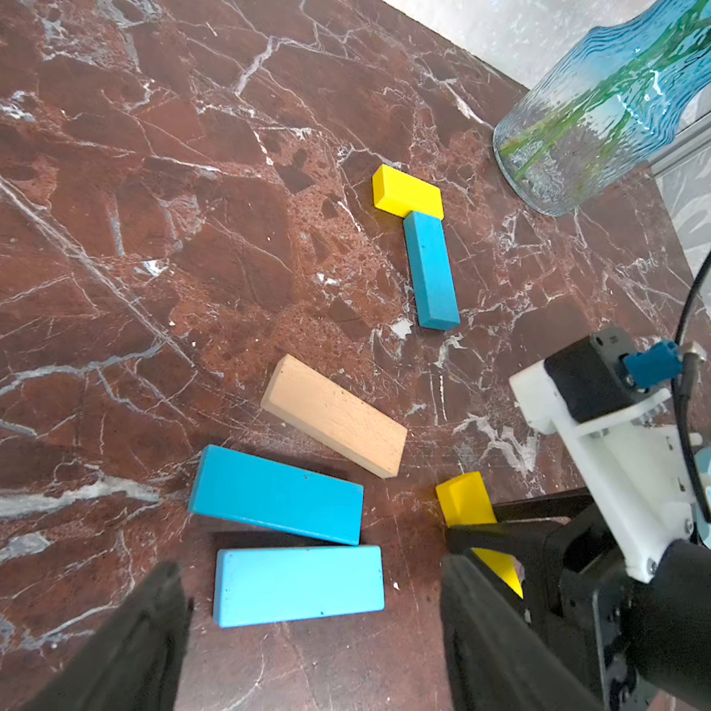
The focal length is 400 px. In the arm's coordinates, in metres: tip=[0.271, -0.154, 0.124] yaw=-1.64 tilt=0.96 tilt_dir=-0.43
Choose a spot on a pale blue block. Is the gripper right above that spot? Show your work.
Pale blue block: pixel (272, 583)
Where the gripper would land: (203, 558)
Gap right in the picture ≈ 0.031 m
Gap up in the picture ≈ -0.010 m
Picture right, in the arm's axes = (cos(yaw), sin(yaw)) = (cos(-1.64), sin(-1.64)) = (-0.069, -0.998)
Picture up, in the arm's axes = (-sin(yaw), cos(yaw)) = (0.998, -0.069)
Move = gap right × picture right + gap up × picture up = 0.031 × (-0.069, -0.998) + (-0.010) × (0.998, -0.069) = (-0.012, -0.030) m
Goal = tip + move = (0.271, -0.154) + (-0.012, -0.030) = (0.259, -0.184) m
Distance to move = √((-0.012)² + (-0.030)²) = 0.032 m
Lined up (within 0.02 m)? 0.032 ≥ 0.02, so no
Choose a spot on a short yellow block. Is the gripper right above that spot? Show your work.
Short yellow block: pixel (403, 194)
Where the gripper would land: (203, 558)
Gap right in the picture ≈ 0.129 m
Gap up in the picture ≈ 0.247 m
Picture right, in the arm's axes = (cos(yaw), sin(yaw)) = (cos(-1.64), sin(-1.64)) = (-0.069, -0.998)
Picture up, in the arm's axes = (-sin(yaw), cos(yaw)) = (0.998, -0.069)
Move = gap right × picture right + gap up × picture up = 0.129 × (-0.069, -0.998) + 0.247 × (0.998, -0.069) = (0.238, -0.146) m
Goal = tip + move = (0.271, -0.154) + (0.238, -0.146) = (0.509, -0.300) m
Distance to move = √(0.238² + (-0.146)²) = 0.279 m
Lined up (within 0.02 m)? 0.279 ≥ 0.02, so no
